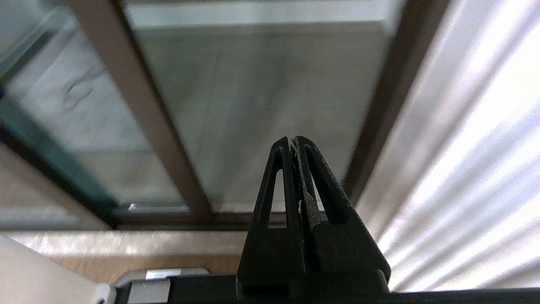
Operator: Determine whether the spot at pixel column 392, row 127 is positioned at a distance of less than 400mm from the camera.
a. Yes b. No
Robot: b.
